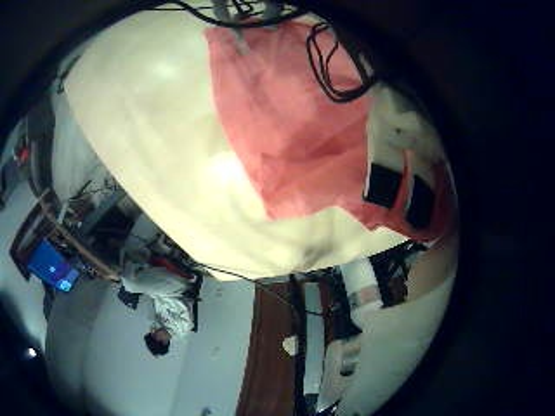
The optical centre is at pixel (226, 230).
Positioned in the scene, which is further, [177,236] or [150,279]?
[150,279]

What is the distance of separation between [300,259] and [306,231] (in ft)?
0.305

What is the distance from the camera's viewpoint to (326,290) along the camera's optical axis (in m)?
1.040

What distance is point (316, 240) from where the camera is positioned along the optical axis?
21.7cm

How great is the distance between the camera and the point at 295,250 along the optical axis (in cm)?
24.9

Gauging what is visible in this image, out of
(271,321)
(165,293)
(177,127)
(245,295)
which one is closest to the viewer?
(177,127)

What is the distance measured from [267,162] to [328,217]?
0.138 metres

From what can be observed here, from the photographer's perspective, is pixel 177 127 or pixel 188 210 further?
pixel 188 210

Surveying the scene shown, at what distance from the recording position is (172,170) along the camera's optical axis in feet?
0.553

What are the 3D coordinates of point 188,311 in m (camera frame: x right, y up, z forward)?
(-0.339, -0.706, 0.996)

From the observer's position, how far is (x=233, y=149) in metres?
0.137

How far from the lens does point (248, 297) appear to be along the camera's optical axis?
154.6 cm

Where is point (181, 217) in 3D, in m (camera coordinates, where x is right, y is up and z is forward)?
(-0.086, 0.025, 0.236)

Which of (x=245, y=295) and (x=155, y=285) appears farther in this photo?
(x=245, y=295)

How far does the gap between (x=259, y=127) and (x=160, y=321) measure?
5.071ft

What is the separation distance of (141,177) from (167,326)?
53.51 inches

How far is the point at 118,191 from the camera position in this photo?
30.30 inches

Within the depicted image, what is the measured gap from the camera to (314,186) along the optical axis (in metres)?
0.130

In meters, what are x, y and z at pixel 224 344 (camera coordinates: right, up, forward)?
(-0.027, -1.310, 1.189)

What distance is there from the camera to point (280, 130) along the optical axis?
0.342 ft

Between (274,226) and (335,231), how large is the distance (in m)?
0.118

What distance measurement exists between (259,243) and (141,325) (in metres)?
2.103

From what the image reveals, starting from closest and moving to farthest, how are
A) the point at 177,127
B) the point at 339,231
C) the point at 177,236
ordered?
the point at 177,127 → the point at 339,231 → the point at 177,236
